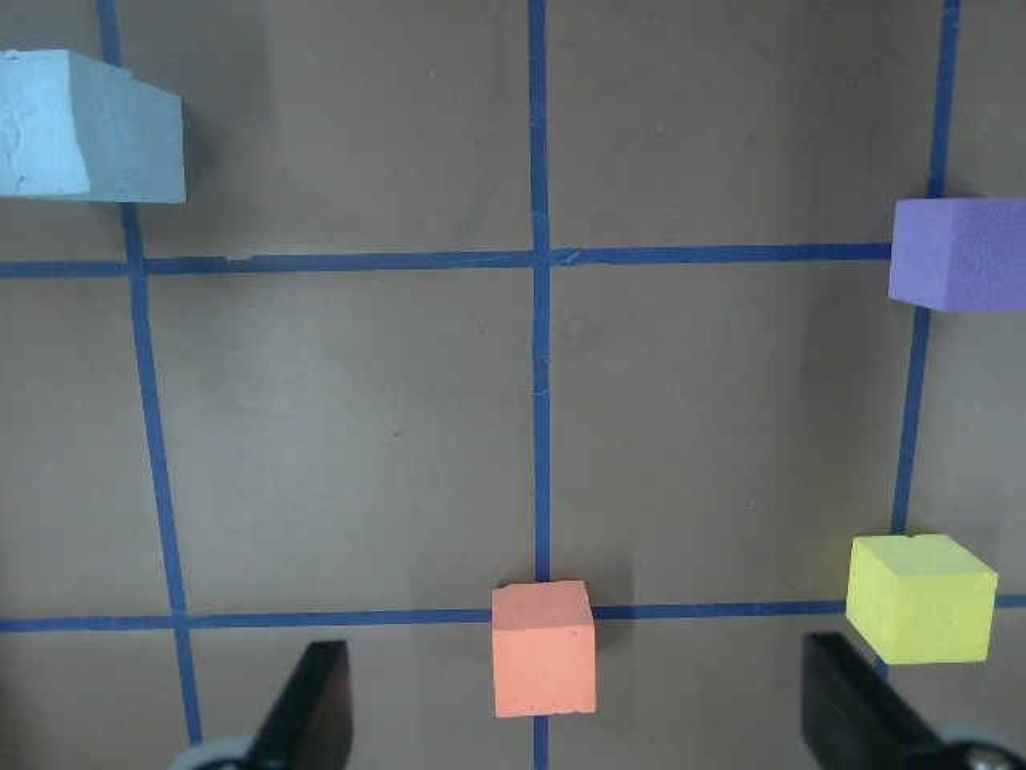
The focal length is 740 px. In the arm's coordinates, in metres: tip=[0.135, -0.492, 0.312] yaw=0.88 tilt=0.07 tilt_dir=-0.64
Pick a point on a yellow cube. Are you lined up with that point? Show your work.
Yellow cube: at (920, 592)
Spot straight below the gripper: (535, 395)
Offset right in the image ~ 0.227 m
Offset up in the image ~ -0.112 m
Image right, in the arm's axes = (cos(yaw), sin(yaw)) = (cos(0.88), sin(0.88)) = (0.637, 0.771)
Image up, in the arm's axes = (-sin(yaw), cos(yaw)) = (-0.771, 0.637)
Move = offset right * image right + offset up * image up = 0.227 * (0.637, 0.771) + (-0.112) * (-0.771, 0.637) = (0.231, 0.104) m
New position = tip + move = (0.135, -0.492) + (0.231, 0.104) = (0.366, -0.388) m
Length of the move = sqrt(0.231**2 + 0.104**2) = 0.253 m
Lined up (within 0.02 m)? 0.253 >= 0.02, so no
